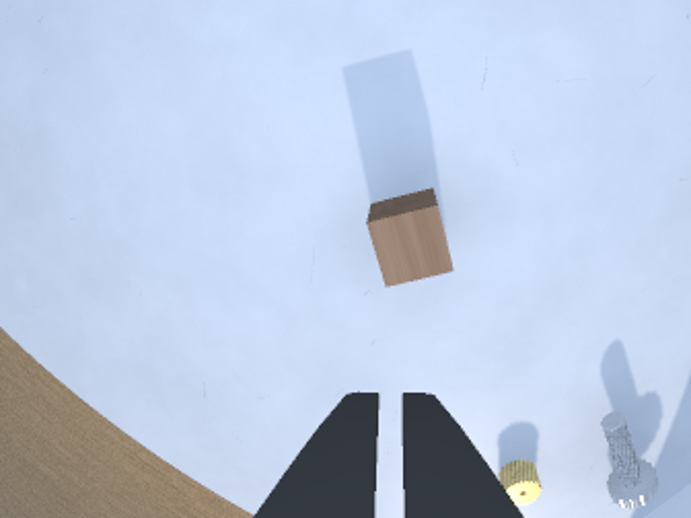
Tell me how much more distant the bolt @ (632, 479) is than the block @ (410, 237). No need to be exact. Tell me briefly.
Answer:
Measured from the camera, the bolt @ (632, 479) sits behind the block @ (410, 237) by 55 mm.
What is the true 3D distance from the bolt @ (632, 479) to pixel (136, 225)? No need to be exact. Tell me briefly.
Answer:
Measured in 3D, the distance from the bolt @ (632, 479) to pixel (136, 225) is 363 mm.
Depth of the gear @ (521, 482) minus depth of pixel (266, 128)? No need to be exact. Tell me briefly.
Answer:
Measured from the camera, the gear @ (521, 482) sits behind pixel (266, 128) by 46 mm.
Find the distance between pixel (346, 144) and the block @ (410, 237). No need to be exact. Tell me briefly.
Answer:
Pixel (346, 144) and the block @ (410, 237) are 58 mm apart.
